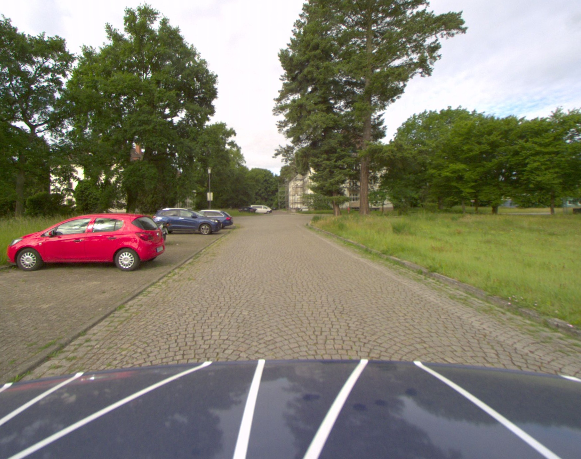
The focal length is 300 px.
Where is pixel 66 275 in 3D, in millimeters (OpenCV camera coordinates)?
(-5882, 1199, 7475)

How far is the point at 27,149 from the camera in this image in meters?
22.1

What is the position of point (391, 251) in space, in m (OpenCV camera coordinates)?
(3.02, 0.66, 9.80)

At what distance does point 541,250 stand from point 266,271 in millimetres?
9360

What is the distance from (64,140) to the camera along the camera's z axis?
24.9 metres

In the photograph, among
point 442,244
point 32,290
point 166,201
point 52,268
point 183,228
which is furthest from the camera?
point 166,201

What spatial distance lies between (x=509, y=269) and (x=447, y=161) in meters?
33.3

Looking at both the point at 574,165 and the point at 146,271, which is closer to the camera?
the point at 146,271

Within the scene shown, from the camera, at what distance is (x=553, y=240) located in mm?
13220

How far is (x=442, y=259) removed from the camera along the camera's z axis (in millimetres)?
8960

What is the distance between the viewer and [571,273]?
722cm

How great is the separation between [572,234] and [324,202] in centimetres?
4674

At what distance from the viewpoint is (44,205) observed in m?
31.4

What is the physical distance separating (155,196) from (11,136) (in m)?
33.5

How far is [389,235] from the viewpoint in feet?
47.6

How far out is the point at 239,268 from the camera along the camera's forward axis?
828 cm

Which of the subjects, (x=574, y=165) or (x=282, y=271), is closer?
(x=282, y=271)

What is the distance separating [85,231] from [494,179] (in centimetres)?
4108

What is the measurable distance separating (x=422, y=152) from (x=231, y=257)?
2177 centimetres

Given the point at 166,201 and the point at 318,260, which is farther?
the point at 166,201

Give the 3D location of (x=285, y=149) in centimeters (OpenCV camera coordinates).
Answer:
(-81, -910, 3393)

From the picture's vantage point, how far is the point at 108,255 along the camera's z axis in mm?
7314

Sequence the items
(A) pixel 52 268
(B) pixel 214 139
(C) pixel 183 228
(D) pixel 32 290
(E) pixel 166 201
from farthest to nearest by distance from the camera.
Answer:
(E) pixel 166 201, (B) pixel 214 139, (C) pixel 183 228, (A) pixel 52 268, (D) pixel 32 290
